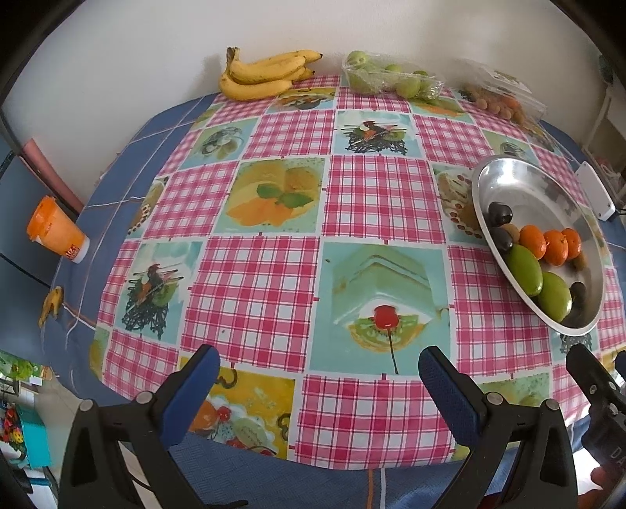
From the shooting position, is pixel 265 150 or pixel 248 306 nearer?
pixel 248 306

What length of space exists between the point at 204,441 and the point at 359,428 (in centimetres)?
13.3

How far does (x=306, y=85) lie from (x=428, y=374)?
53.1 centimetres

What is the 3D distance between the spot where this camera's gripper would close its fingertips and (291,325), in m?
0.066

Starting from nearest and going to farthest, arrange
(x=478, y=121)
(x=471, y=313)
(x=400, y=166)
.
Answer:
1. (x=471, y=313)
2. (x=400, y=166)
3. (x=478, y=121)

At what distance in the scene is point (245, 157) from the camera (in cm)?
29.0

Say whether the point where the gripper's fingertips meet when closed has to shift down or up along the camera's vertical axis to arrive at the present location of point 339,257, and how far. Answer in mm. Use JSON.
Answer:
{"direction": "up", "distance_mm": 51}

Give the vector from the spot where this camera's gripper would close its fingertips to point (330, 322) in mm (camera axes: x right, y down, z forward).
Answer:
(11, 3, 59)

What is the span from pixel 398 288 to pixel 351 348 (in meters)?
0.063

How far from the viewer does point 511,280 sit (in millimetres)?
152

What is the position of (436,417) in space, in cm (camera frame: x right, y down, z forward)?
(9.2, 10.9, 14.5)

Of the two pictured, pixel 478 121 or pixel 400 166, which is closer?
pixel 400 166

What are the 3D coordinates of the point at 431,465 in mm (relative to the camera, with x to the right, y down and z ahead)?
(90, 149, 129)

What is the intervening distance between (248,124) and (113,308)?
0.343 meters

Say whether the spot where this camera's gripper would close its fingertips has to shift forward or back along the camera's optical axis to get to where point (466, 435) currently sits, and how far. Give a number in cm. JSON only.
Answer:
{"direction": "back", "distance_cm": 7.3}

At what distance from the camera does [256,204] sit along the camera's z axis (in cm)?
25.2

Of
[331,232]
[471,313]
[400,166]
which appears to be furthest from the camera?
[400,166]

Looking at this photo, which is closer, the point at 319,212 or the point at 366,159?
the point at 319,212

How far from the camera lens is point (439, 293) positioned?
7.39 inches

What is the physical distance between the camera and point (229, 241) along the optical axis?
9.28 inches

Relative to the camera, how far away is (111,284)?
238mm

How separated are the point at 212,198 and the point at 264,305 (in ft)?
0.535

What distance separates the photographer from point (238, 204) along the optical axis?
10.11 inches

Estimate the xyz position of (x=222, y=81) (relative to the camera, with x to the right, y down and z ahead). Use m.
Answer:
(-0.200, -0.413, 0.356)

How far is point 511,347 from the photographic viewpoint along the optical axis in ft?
0.516

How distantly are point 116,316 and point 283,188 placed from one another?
0.850 feet
